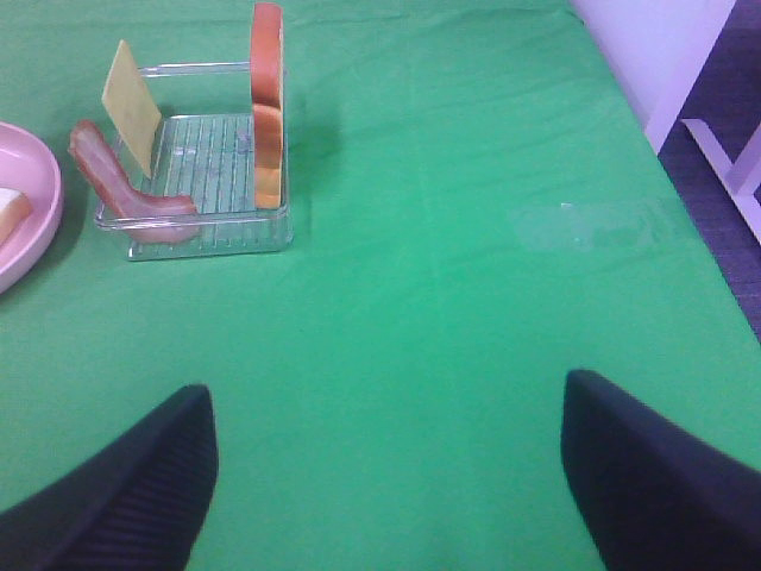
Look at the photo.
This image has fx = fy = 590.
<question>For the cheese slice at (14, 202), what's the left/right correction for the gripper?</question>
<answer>26.8 centimeters left.</answer>
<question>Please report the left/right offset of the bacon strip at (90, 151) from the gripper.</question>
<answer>19.2 centimeters left.</answer>
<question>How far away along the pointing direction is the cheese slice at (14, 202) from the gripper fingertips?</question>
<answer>Around 34.3 centimeters.</answer>
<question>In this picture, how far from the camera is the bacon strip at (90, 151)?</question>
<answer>Around 41.1 centimeters.</answer>
